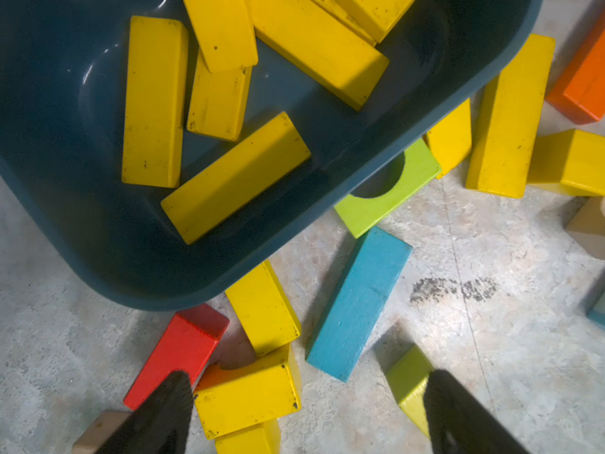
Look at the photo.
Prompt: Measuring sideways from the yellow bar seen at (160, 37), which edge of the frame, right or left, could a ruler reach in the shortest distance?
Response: left

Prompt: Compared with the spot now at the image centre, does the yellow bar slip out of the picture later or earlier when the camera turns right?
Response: earlier

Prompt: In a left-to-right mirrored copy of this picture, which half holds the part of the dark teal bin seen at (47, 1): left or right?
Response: right

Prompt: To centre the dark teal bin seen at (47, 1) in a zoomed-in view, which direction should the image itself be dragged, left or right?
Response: right

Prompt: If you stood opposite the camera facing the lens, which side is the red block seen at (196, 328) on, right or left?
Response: right

